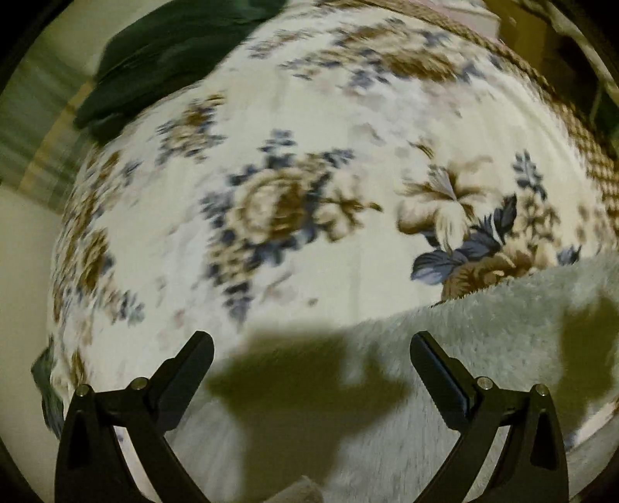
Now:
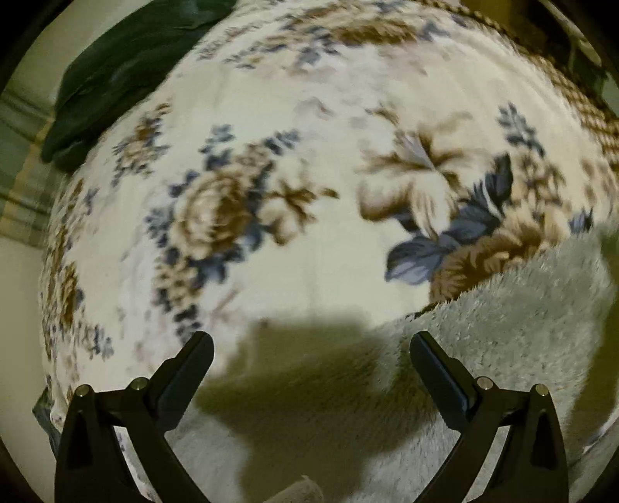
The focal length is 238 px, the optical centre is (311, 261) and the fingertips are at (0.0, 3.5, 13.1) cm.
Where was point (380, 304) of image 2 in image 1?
[404, 296]
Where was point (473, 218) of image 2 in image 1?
[480, 242]
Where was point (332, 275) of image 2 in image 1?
[371, 270]
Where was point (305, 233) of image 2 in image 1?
[353, 235]
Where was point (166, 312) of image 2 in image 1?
[216, 285]
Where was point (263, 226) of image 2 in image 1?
[318, 224]
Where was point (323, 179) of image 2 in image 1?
[370, 195]
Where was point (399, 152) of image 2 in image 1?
[431, 183]
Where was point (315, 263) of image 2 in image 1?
[359, 259]
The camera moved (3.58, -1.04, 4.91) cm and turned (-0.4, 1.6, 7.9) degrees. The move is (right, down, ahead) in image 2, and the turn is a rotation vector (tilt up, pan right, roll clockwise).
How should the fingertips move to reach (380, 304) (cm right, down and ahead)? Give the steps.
In image 1: (404, 296)
Lens distortion: small
With the camera's turn undone = (404, 296) rotated by (0.4, -1.6, -7.9) degrees = (400, 281)
Shift in y = 281 − 304 = -23 px
Pixels from centre = 281 − 261 = 20 px
Depth = (focal length × move down − pixels from centre × move ahead) / shift = (238 × (-1.04) − 20 × 4.91) / (-23) = (-247.52 − 98.2) / (-23) = -345.72 / (-23) = 15.0 cm
Right of the camera ≈ 4.6 cm
Down from the camera ≈ 2.8 cm
From the fingertips = (right, down, depth) − fingertips = (4.6, 2.8, 15.0) − (0.0, 3.5, 13.1) = (4.6, -0.7, 1.9) cm
If I closed now, would that point be between the fingertips? no
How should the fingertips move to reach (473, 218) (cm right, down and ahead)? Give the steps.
In image 1: (480, 242)
Lens distortion: too large to triangulate
Depth ≈ 14.5 cm
Right of the camera ≈ 12.1 cm
Down from the camera ≈ -3.2 cm
From the fingertips = (right, down, depth) − fingertips = (12.1, -3.2, 14.5) − (0.0, 3.5, 13.1) = (12.1, -6.7, 1.4) cm
If I closed now, would that point be between the fingertips? no
